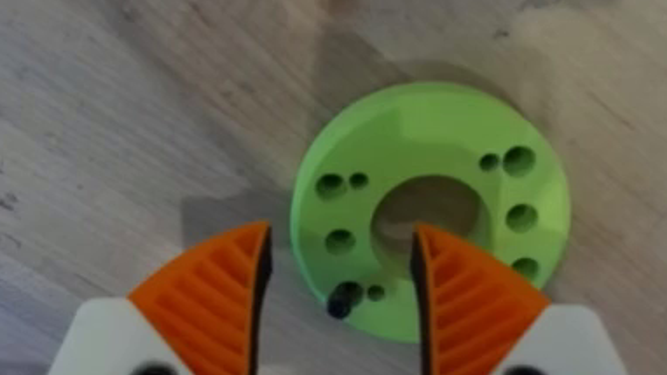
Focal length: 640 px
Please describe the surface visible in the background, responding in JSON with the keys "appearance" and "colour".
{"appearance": "wood-grained", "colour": "greyish brown"}

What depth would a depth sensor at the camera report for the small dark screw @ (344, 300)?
21.2 cm

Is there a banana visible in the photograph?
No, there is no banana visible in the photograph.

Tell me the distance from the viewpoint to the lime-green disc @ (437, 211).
22.3 cm

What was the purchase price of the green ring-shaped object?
The purchase price of the green ring-shaped object cannot be determined from the photograph.

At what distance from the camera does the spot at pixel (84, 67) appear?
20.0 cm

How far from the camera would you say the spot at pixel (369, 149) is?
18.9 cm

